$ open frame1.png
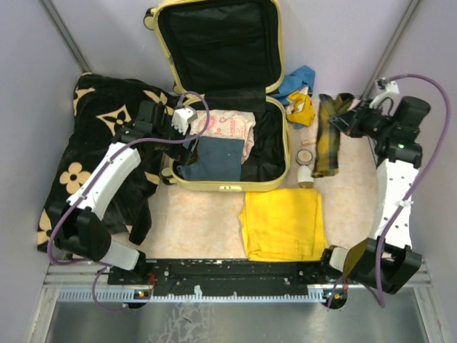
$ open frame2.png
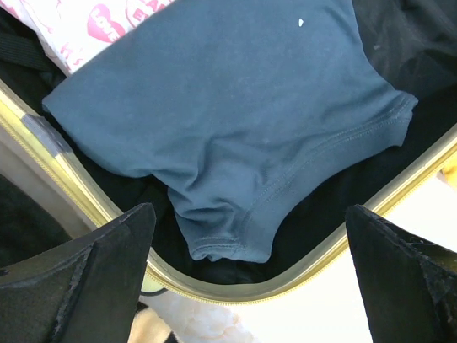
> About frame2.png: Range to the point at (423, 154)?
Around 22.9 centimetres
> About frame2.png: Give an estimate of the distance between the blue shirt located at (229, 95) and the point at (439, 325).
Around 21.4 centimetres
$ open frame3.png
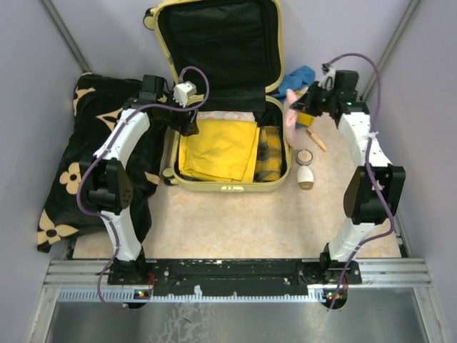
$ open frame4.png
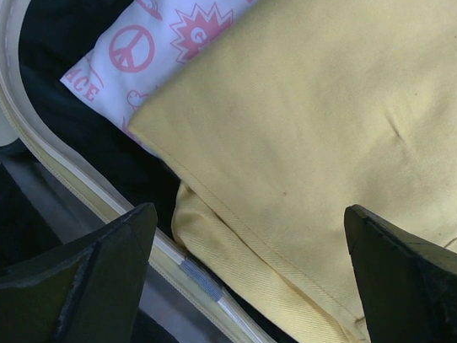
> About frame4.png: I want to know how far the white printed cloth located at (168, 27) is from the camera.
Around 21.6 centimetres
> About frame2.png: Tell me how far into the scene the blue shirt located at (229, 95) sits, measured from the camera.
Around 25.8 centimetres
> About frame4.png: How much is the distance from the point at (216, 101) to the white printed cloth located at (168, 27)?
Around 6.3 centimetres
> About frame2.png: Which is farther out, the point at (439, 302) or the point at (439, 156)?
The point at (439, 156)
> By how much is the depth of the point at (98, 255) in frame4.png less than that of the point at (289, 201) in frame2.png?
17.7 centimetres
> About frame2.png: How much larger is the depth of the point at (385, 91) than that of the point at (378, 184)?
Around 3.7 centimetres
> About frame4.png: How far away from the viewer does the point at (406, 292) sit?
Around 8.7 centimetres
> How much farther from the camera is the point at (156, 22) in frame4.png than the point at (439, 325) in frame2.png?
14.3 centimetres
